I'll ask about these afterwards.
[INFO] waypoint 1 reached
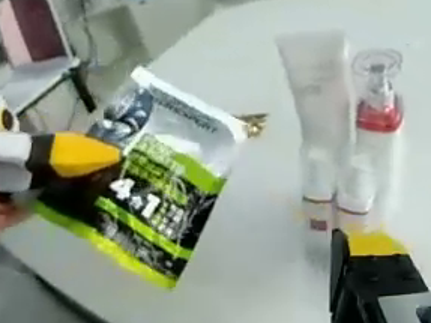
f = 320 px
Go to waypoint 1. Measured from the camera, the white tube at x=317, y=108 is 25.3 cm away.
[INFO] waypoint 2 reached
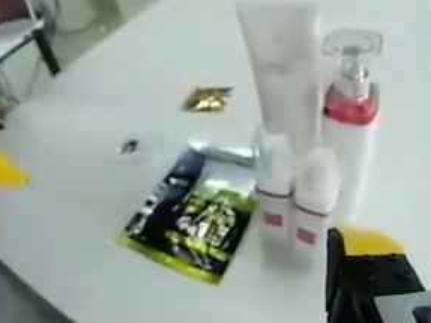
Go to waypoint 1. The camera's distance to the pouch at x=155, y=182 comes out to 22.1 cm.
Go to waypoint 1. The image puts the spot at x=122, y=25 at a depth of 320.6 cm.
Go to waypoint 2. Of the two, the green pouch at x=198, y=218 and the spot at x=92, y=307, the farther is the green pouch at x=198, y=218.
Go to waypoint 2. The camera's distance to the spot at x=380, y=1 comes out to 59.9 cm.
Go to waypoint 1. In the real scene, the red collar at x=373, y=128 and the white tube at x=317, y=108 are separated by 5.4 cm, point to point.
